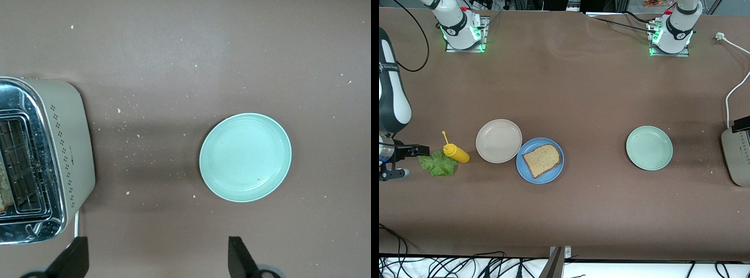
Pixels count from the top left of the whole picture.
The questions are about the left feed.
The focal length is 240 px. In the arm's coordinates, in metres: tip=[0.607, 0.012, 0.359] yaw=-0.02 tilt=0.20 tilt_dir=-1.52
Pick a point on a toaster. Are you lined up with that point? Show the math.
Toaster: at (69, 139)
Spot straight below the gripper: (166, 131)
Gap right in the picture ≈ -0.157 m
Gap up in the picture ≈ 0.017 m (measured in the arm's xy plane; from this camera angle, the point appears below the landing spot)
Picture right, in the arm's axes = (cos(yaw), sin(yaw)) = (cos(-0.02), sin(-0.02)) = (1.000, -0.020)
Picture up, in the arm's axes = (-sin(yaw), cos(yaw)) = (0.020, 1.000)
Move = gap right * picture right + gap up * picture up = -0.157 * (1.000, -0.020) + 0.017 * (0.020, 1.000) = (-0.157, 0.020) m
Goal = tip + move = (0.607, 0.012) + (-0.157, 0.020) = (0.450, 0.032) m
Distance to move = sqrt((-0.157)^2 + 0.020^2) = 0.158 m
Lined up (within 0.02 m)? 0.158 >= 0.02, so no
